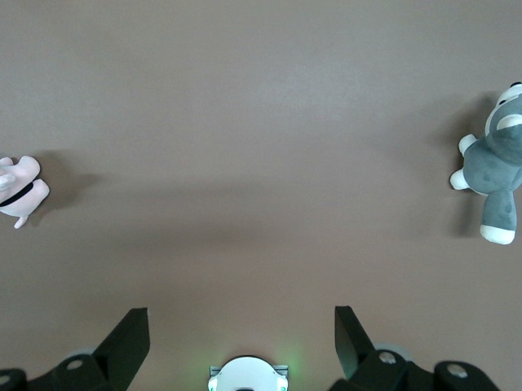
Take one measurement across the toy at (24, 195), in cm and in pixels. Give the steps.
Physical size: about 13.6 cm
Opposite edges: (24, 156), (24, 222)
Size in pixels = 222 - 156 = 66 px
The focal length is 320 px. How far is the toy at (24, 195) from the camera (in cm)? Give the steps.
Depth = focal length * physical size / size in pixels = 320 * 13.6 / 66 = 65.9 cm
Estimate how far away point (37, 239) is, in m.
0.682
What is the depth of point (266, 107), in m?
0.623
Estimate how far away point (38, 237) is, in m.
0.680
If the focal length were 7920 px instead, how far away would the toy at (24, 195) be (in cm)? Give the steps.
Depth = focal length * physical size / size in pixels = 7920 * 13.6 / 66 = 1632.0 cm
